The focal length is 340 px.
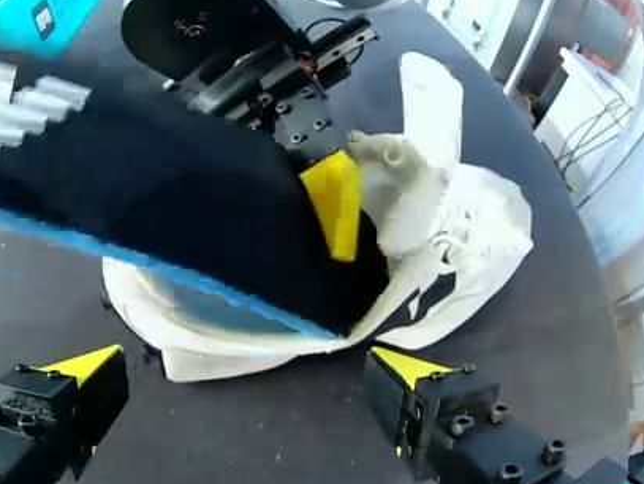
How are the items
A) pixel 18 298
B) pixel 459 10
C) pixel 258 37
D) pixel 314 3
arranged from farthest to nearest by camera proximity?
pixel 459 10 → pixel 314 3 → pixel 18 298 → pixel 258 37

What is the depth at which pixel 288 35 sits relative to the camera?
0.147 meters

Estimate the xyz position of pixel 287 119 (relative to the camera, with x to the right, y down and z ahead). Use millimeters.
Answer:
(-14, -56, 146)

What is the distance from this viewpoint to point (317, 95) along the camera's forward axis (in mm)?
144

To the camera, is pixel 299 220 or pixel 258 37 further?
pixel 258 37

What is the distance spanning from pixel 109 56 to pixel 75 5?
185 mm

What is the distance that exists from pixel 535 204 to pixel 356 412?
0.279 m

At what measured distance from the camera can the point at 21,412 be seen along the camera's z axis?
45 millimetres

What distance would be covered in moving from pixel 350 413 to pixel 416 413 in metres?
0.138

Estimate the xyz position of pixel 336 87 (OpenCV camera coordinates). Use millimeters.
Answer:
(21, -165, 336)

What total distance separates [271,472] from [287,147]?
18.0 cm

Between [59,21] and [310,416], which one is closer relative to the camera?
[310,416]

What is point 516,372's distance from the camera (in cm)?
22.1

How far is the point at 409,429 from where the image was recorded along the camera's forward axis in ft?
0.237

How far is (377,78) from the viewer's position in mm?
360

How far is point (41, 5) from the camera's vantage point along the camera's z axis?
0.781 feet

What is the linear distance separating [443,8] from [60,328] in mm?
3385

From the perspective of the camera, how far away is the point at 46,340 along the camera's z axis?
16.5 cm

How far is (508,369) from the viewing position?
22.1 cm

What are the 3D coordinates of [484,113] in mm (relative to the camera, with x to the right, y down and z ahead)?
(217, -156, 371)

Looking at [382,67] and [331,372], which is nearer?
[331,372]

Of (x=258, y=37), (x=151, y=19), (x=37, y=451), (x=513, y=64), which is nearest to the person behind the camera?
(x=37, y=451)
